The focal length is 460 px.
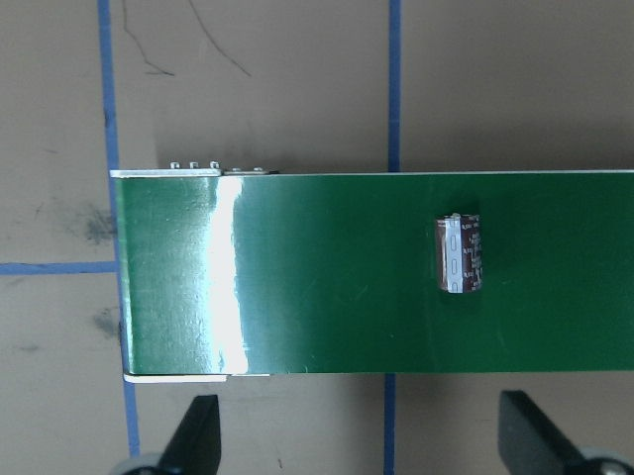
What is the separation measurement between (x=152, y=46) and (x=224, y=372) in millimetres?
276

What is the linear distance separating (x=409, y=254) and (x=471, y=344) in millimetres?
84

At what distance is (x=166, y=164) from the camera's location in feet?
1.306

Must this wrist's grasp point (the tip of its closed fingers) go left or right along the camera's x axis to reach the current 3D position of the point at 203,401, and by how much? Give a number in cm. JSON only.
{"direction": "left", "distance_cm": 4.8}

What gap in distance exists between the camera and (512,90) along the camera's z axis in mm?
387

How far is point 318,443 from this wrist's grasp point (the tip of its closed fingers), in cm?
30.6

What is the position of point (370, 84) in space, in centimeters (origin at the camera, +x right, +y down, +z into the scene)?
(4.2, -12.9, 38.8)

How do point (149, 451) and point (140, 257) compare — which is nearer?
point (140, 257)

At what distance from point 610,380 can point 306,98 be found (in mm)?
378

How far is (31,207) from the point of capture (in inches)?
15.92

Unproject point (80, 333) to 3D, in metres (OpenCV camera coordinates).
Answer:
(-0.221, 0.089, 0.420)

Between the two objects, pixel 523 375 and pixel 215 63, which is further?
pixel 523 375

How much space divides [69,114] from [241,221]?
0.629ft

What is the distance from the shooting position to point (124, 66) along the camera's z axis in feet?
1.272

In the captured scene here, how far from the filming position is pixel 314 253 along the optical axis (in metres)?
0.340

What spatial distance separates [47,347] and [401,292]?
0.329 m

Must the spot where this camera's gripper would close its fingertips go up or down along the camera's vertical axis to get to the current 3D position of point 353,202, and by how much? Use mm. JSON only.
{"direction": "up", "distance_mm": 84}

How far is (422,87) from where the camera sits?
38.8 cm

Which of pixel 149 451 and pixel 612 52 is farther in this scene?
pixel 149 451

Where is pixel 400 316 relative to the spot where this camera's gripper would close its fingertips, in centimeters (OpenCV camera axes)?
(4.8, 0.1, 18.4)

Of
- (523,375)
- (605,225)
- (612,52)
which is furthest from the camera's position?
(523,375)

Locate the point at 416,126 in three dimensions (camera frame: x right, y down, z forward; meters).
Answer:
(0.081, -0.095, 0.392)

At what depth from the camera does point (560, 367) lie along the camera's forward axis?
34.7 centimetres

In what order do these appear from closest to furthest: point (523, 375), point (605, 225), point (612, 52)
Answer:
1. point (605, 225)
2. point (612, 52)
3. point (523, 375)

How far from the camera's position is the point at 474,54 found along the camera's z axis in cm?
38.4

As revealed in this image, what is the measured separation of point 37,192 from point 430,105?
35.1 centimetres

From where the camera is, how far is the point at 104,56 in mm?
387
